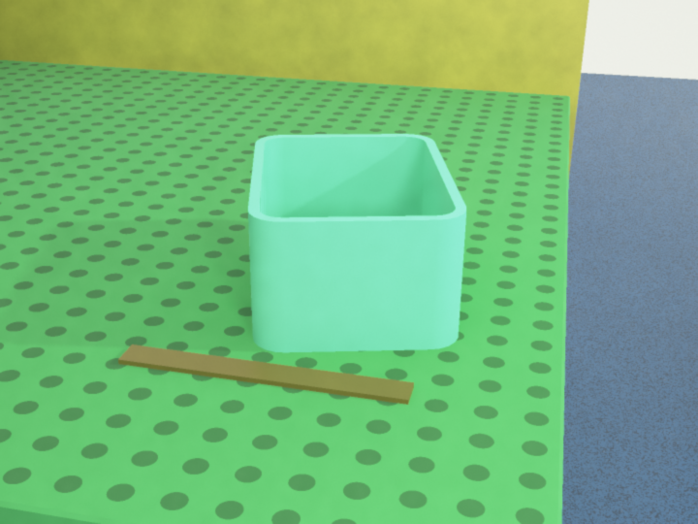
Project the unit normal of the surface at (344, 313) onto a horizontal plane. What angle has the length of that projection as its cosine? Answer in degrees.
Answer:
~0 degrees
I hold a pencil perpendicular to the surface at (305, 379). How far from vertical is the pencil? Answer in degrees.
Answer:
~1 degree
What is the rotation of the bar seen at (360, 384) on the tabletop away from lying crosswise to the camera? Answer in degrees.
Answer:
~13 degrees
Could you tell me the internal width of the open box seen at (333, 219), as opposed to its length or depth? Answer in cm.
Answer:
~12.0cm
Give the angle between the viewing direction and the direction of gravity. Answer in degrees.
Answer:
~66 degrees
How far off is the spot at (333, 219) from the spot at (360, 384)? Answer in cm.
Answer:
~9.8cm
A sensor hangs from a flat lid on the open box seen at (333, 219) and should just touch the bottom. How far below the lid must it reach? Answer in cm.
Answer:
~8.1cm
